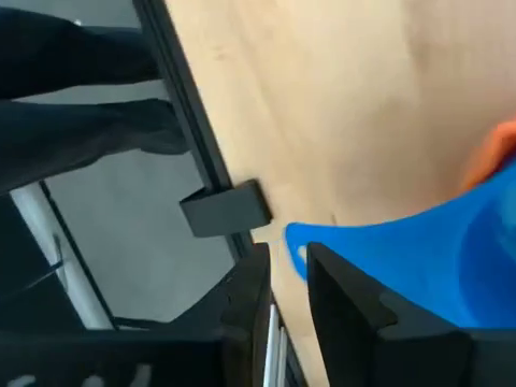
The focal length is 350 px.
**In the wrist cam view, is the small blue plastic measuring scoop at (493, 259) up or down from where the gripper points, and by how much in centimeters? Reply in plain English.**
A correction of 1.2cm down.

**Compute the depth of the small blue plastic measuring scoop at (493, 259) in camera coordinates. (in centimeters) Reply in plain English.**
I'd estimate 12.9cm.

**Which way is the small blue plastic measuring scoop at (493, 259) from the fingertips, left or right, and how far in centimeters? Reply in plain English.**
It comes to 7.8cm to the right.

